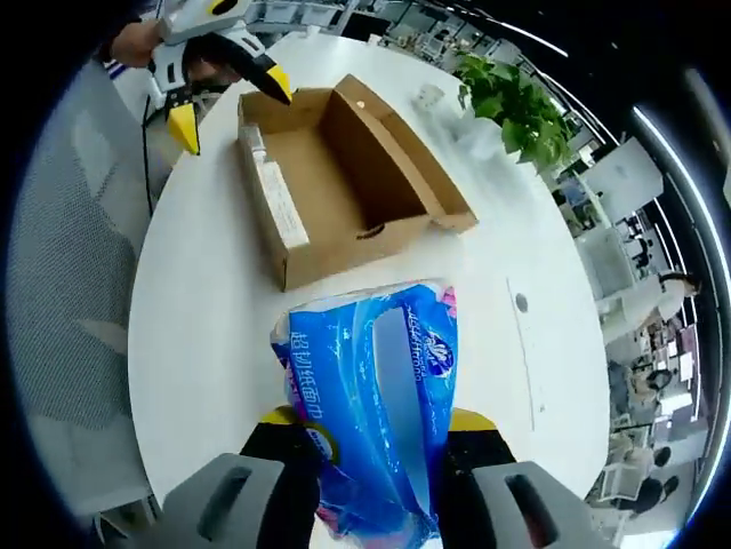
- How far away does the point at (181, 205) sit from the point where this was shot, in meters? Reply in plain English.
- The camera sees the point at (181, 205) at a depth of 0.218 m.
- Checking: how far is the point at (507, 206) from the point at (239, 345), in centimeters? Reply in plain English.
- The point at (507, 206) and the point at (239, 345) sit about 62.3 cm from each other.
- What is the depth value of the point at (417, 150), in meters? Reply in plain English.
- Along the camera's viewing axis, the point at (417, 150) is 0.384 m out.
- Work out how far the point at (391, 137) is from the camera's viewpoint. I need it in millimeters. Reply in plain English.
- Along the camera's viewing axis, the point at (391, 137) is 401 mm out.
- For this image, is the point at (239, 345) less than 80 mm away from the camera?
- No
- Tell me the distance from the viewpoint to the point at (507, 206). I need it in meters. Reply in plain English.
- From the lens, the point at (507, 206) is about 0.520 m away.
